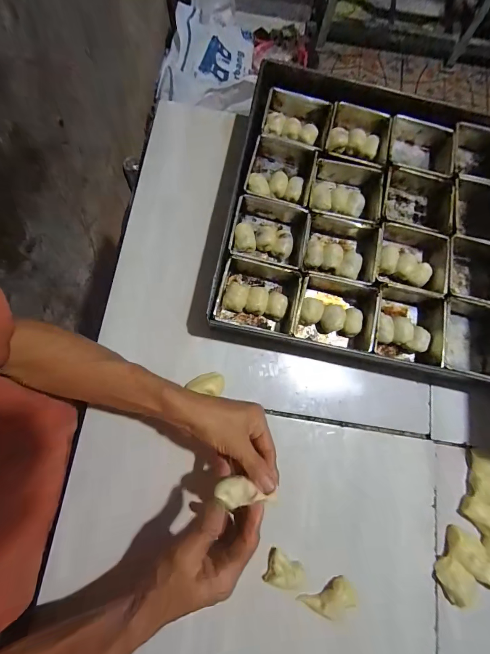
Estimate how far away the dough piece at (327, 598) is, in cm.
36.6
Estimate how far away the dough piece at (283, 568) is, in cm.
37.1
